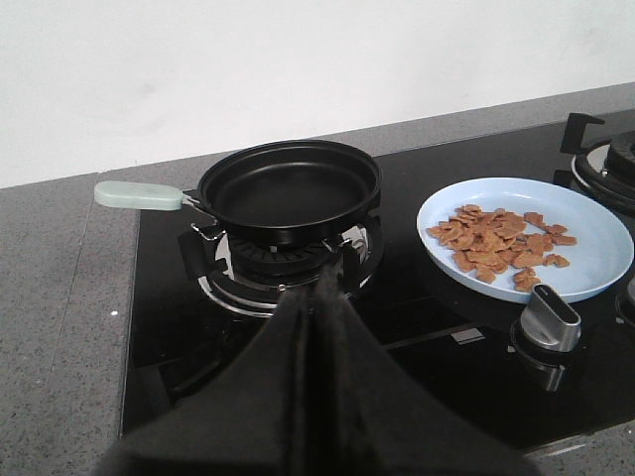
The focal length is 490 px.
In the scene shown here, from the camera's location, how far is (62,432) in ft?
1.11

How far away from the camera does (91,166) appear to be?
2.171 ft

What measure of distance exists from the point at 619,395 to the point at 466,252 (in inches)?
6.42

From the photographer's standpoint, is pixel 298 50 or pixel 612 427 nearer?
pixel 612 427

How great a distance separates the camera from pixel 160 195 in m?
0.38

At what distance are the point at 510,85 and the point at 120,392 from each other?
2.253ft

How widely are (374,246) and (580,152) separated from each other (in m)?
0.31

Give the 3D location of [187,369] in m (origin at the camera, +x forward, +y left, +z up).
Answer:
(0.375, 0.101, -0.118)

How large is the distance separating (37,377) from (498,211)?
0.44 metres

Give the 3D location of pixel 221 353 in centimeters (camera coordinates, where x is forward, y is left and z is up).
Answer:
(38.5, 7.6, -10.9)

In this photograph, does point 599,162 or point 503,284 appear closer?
point 503,284

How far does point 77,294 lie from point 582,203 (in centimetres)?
49.7

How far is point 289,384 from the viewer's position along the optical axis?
0.252 ft

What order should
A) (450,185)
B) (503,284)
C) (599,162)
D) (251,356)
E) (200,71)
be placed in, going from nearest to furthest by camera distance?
(251,356) < (503,284) < (450,185) < (599,162) < (200,71)

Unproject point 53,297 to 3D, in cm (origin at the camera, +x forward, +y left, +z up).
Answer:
(45.8, 24.8, -7.7)

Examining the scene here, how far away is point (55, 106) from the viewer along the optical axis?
60.8 centimetres

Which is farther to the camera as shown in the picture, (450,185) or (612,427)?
(450,185)

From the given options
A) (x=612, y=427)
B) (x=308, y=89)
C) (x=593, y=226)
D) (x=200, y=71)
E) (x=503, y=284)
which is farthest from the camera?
(x=308, y=89)

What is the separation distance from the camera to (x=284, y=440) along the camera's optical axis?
60 millimetres

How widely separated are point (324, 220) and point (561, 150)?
1.224 ft

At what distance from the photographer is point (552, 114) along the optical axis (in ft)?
2.39

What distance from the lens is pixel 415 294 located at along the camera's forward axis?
426 mm

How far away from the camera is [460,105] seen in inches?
30.03
